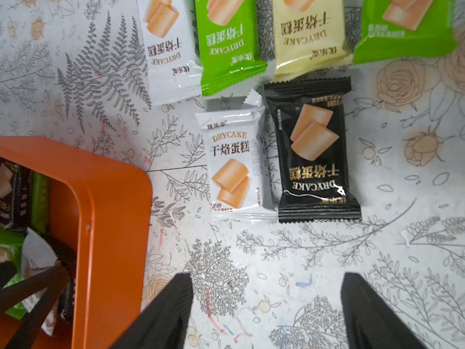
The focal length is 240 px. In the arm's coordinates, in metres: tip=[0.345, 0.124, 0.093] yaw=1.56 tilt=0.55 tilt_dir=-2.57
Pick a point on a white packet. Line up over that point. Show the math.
White packet: pixel (168, 20)
Spot straight below the gripper: (302, 225)
Gap right in the image ~ -0.098 m
Gap up in the image ~ 0.140 m
Image right, in the arm's axes = (cos(yaw), sin(yaw)) = (cos(1.56), sin(1.56)) = (0.011, 1.000)
Image up, in the arm's axes = (-sin(yaw), cos(yaw)) = (-1.000, 0.011)
Move = gap right * image right + gap up * image up = -0.098 * (0.011, 1.000) + 0.140 * (-1.000, 0.011) = (-0.141, -0.096) m
Goal = tip + move = (0.345, 0.124) + (-0.141, -0.096) = (0.204, 0.028) m
Distance to move = sqrt((-0.141)**2 + (-0.096)**2) = 0.171 m
Lined up before moving (within 0.02 m)? 0.171 >= 0.02, so no
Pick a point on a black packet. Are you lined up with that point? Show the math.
Black packet: pixel (317, 199)
Spot straight below the gripper: (302, 225)
Gap right in the image ~ 0.013 m
Gap up in the image ~ 0.021 m
Image right, in the arm's axes = (cos(yaw), sin(yaw)) = (cos(1.56), sin(1.56)) = (0.011, 1.000)
Image up, in the arm's axes = (-sin(yaw), cos(yaw)) = (-1.000, 0.011)
Move = gap right * image right + gap up * image up = 0.013 * (0.011, 1.000) + 0.021 * (-1.000, 0.011) = (-0.021, 0.013) m
Goal = tip + move = (0.345, 0.124) + (-0.021, 0.013) = (0.324, 0.137) m
Distance to move = sqrt((-0.021)**2 + 0.013**2) = 0.025 m
Lined up (within 0.02 m)? 0.025 >= 0.02, so no
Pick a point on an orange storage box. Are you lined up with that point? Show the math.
Orange storage box: pixel (100, 190)
Spot straight below the gripper: (302, 225)
Gap right in the image ~ -0.138 m
Gap up in the image ~ 0.023 m
Image right, in the arm's axes = (cos(yaw), sin(yaw)) = (cos(1.56), sin(1.56)) = (0.011, 1.000)
Image up, in the arm's axes = (-sin(yaw), cos(yaw)) = (-1.000, 0.011)
Move = gap right * image right + gap up * image up = -0.138 * (0.011, 1.000) + 0.023 * (-1.000, 0.011) = (-0.025, -0.138) m
Goal = tip + move = (0.345, 0.124) + (-0.025, -0.138) = (0.320, -0.014) m
Distance to move = sqrt((-0.025)**2 + (-0.138)**2) = 0.140 m
Lined up (within 0.02 m)? 0.140 >= 0.02, so no
